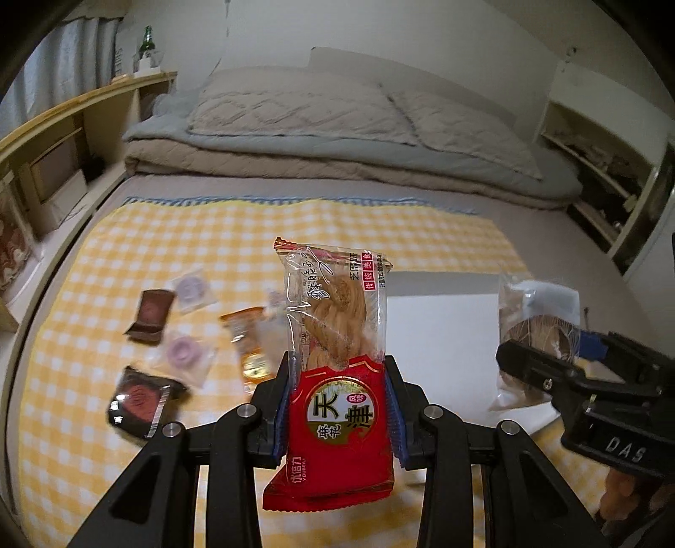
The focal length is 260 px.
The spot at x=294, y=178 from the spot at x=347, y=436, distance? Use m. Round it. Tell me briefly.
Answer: A string stretched from the spot at x=294, y=178 to the spot at x=347, y=436 would measure 0.71 m.
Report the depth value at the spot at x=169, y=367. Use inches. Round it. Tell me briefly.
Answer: The spot at x=169, y=367 appears at a camera distance of 10 in.
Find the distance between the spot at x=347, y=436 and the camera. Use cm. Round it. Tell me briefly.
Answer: Relative to the camera, the spot at x=347, y=436 sits at a depth of 9 cm.
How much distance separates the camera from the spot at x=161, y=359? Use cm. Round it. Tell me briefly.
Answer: Looking through the camera, the spot at x=161, y=359 is about 26 cm away.
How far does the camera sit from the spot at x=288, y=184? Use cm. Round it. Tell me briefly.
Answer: The distance from the camera to the spot at x=288, y=184 is 65 cm.
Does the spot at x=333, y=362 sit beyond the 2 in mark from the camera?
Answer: Yes
